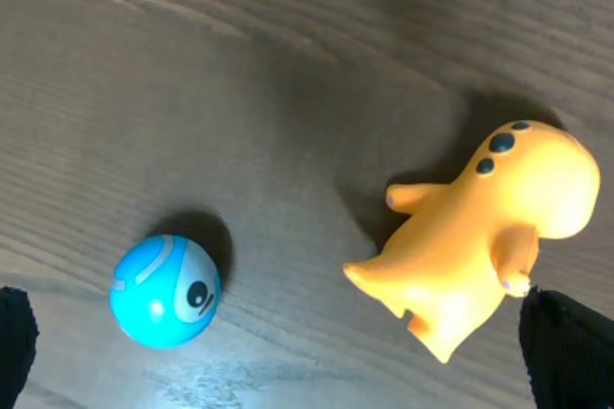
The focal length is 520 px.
(1) Suppose something hits the blue ball on the side opposite the yellow dinosaur toy. Does the blue ball move right or left in the image?
Solution: right
(2) Would an arrow drawn from the gripper pointing toward the yellow dinosaur toy aim to the left or right?
Solution: right
(3) On a centred gripper, which side is a bumper pad against the blue ball least needed, left or right?
Solution: right
